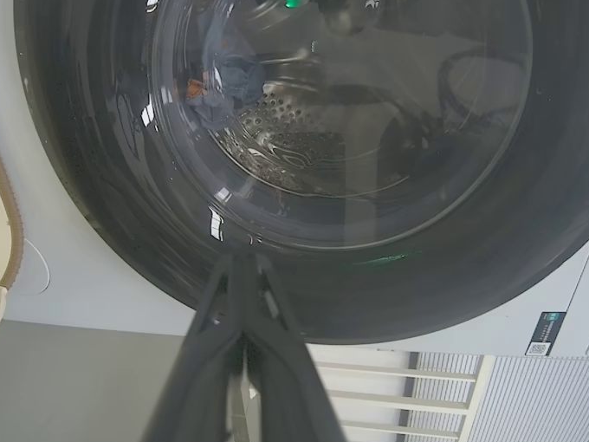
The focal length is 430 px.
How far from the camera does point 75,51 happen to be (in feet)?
0.963

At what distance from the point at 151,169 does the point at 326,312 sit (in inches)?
8.00

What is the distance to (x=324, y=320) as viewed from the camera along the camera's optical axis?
0.404 meters

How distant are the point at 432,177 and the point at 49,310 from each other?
0.462 m

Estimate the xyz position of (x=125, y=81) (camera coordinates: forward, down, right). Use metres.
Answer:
(0.316, -0.109, -0.133)

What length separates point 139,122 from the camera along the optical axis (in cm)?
33.9

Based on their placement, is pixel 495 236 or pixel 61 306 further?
pixel 61 306

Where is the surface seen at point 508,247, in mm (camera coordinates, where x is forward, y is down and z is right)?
(357, 21, 170)

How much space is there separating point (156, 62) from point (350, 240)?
9.12 inches

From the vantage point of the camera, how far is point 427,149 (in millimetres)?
367

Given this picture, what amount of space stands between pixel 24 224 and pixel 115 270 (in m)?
0.109

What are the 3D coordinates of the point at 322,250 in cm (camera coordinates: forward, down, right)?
(40.7, 2.7, 2.6)

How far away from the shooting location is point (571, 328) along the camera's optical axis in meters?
0.421

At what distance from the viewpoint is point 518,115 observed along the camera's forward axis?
1.092 ft

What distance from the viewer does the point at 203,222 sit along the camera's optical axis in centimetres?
39.1

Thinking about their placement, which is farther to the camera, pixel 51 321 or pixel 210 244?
pixel 51 321

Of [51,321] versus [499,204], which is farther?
[51,321]

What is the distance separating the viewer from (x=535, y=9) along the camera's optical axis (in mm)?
290

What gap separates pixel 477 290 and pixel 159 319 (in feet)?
1.089

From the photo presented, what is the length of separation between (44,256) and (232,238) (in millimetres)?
229

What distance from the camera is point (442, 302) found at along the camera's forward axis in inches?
15.12
